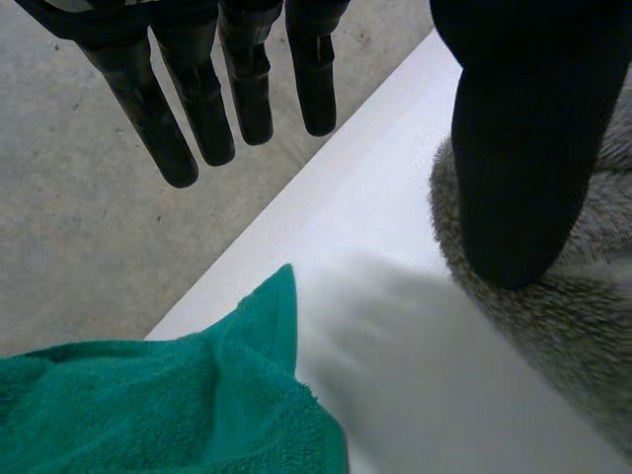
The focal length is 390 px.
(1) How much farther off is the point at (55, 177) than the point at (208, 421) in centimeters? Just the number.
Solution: 24.4
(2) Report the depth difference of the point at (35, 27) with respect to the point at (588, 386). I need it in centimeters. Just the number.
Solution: 30.8
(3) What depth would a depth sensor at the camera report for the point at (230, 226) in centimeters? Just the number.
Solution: 57.1
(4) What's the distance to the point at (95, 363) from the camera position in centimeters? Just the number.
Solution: 29.6
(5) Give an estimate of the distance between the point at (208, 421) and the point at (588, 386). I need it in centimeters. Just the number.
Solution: 19.2
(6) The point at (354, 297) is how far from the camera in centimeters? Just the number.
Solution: 26.3
